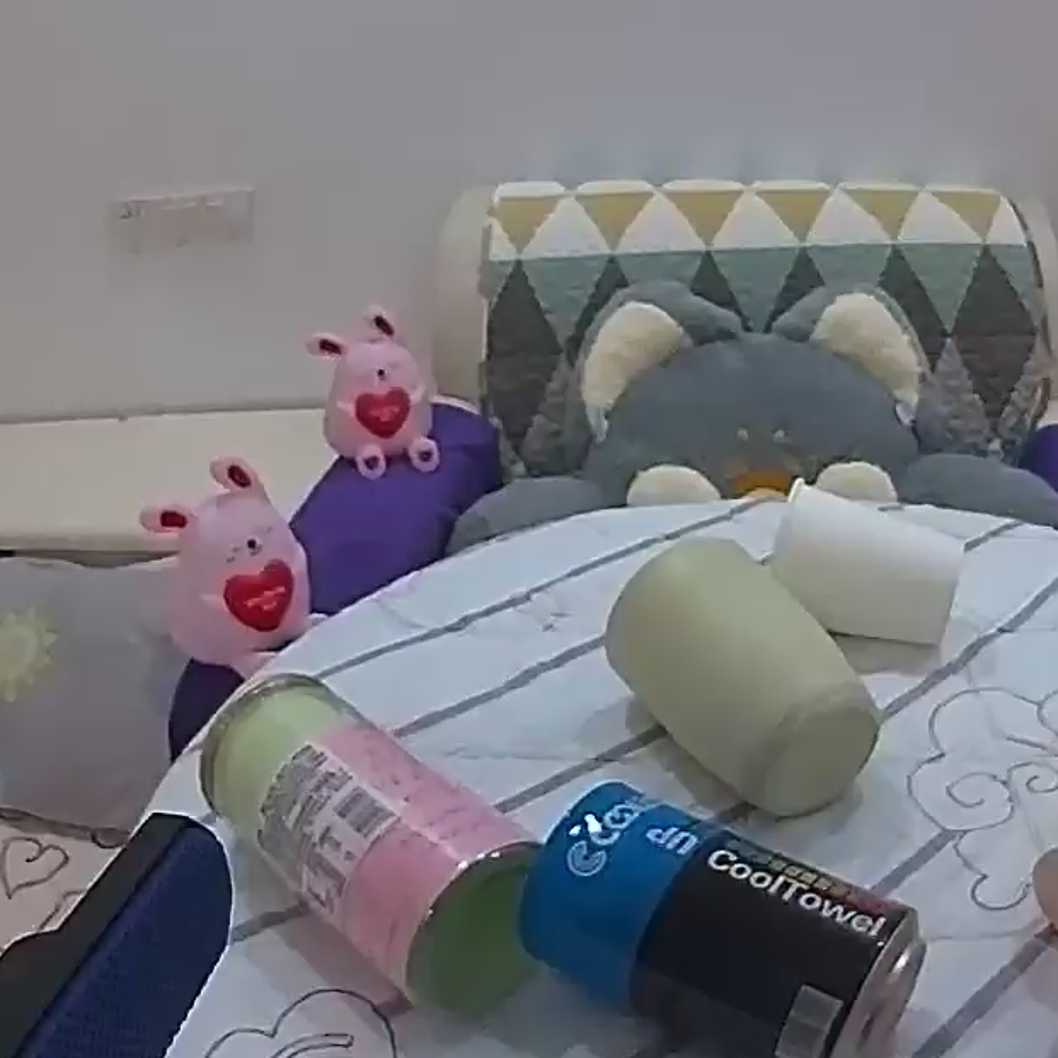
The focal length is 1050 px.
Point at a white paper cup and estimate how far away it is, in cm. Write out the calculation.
Position in the image: (864, 571)
Edges: (775, 544), (954, 599)
Span in pixels = sqrt((954 - 775)^2 + (599 - 544)^2) = 187 px
Actual span: about 8.7 cm
Depth = focal length * actual span / span in pixels = 1050 * 8.7 / 187 = 48.9 cm
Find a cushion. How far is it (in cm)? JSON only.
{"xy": [12, 687], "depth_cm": 96.0}
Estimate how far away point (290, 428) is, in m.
1.427
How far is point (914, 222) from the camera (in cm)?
118.6
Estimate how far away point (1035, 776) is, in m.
0.403
